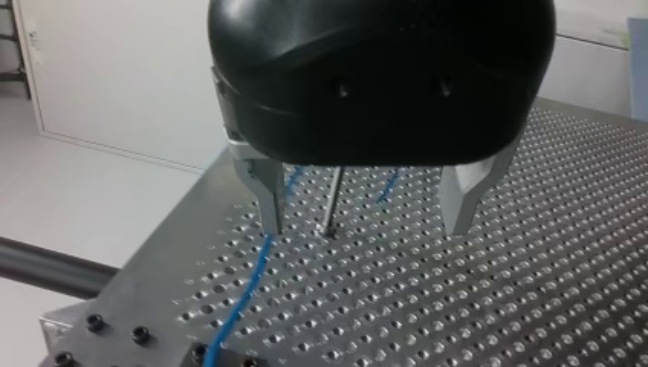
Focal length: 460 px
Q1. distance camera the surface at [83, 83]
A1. ~59.4 in.

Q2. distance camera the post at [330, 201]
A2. ~15.6 in.

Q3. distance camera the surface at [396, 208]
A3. ~18.4 in.

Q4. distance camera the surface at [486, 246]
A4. ~17.1 in.

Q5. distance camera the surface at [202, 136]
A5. ~60.8 in.

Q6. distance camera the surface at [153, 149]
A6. ~63.3 in.

